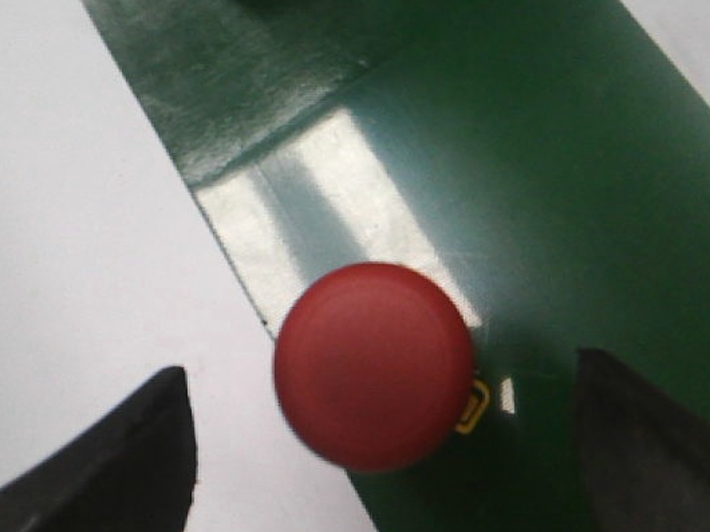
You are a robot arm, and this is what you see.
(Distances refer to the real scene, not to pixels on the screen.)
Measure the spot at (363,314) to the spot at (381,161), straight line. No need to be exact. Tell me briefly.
120 millimeters or so.
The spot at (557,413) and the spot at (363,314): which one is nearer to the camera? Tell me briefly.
It's the spot at (363,314).
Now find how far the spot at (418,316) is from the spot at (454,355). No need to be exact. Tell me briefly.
approx 7 millimeters
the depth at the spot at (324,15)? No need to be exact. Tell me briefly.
Depth: 216 millimeters.
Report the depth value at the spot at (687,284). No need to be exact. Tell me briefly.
It's 187 millimeters away.
